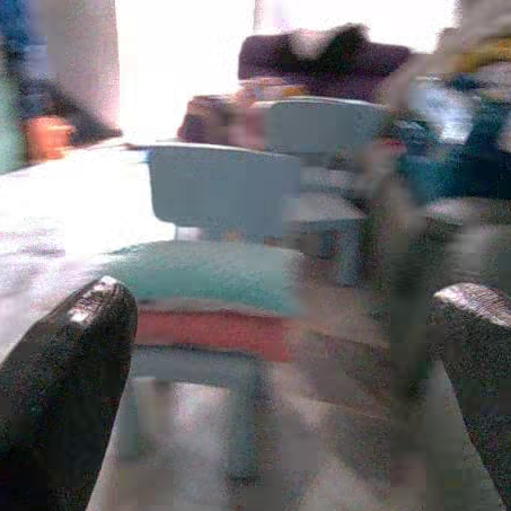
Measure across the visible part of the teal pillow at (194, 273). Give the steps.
Physical span: about 38.3 cm
Edge pixels: (104, 266), (294, 281)
Apparent span = sqrt((294 - 104)^2 + (281 - 266)^2) = 191 px
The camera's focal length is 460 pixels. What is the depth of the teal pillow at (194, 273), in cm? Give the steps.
Depth = focal length * physical span / apparent span = 460 * 38.3 / 191 = 92.2 cm
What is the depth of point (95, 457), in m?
0.08
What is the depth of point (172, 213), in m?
1.07
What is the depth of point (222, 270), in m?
0.91
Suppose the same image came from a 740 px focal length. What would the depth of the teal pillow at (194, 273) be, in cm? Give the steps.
Depth = focal length * physical span / apparent span = 740 * 38.3 / 191 = 148.4 cm
